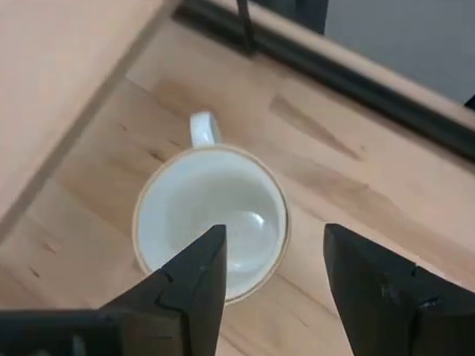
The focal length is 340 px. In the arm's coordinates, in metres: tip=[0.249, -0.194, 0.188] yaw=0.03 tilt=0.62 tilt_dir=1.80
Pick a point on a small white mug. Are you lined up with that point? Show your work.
Small white mug: at (212, 187)
Spot straight below the gripper: (282, 248)
Gap right in the image ≈ -0.045 m
Gap up in the image ≈ 0.040 m
Image right, in the arm's axes = (cos(yaw), sin(yaw)) = (cos(0.03), sin(0.03)) = (1.000, 0.030)
Image up, in the arm's axes = (-sin(yaw), cos(yaw)) = (-0.030, 1.000)
Move = gap right × image right + gap up × image up = -0.045 × (1.000, 0.030) + 0.040 × (-0.030, 1.000) = (-0.046, 0.039) m
New position = tip + move = (0.249, -0.194) + (-0.046, 0.039) = (0.203, -0.155) m
Distance to move = √((-0.046)² + 0.039²) = 0.060 m
Lined up (within 0.02 m)? 0.060 ≥ 0.02, so no
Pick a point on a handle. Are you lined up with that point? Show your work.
Handle: at (205, 134)
Spot straight below the gripper: (282, 248)
Gap right in the image ≈ -0.051 m
Gap up in the image ≈ 0.077 m
Image right, in the arm's axes = (cos(yaw), sin(yaw)) = (cos(0.03), sin(0.03)) = (1.000, 0.030)
Image up, in the arm's axes = (-sin(yaw), cos(yaw)) = (-0.030, 1.000)
Move = gap right × image right + gap up × image up = -0.051 × (1.000, 0.030) + 0.077 × (-0.030, 1.000) = (-0.053, 0.075) m
New position = tip + move = (0.249, -0.194) + (-0.053, 0.075) = (0.196, -0.119) m
Distance to move = √((-0.053)² + 0.075²) = 0.092 m
Lined up (within 0.02 m)? 0.092 ≥ 0.02, so no
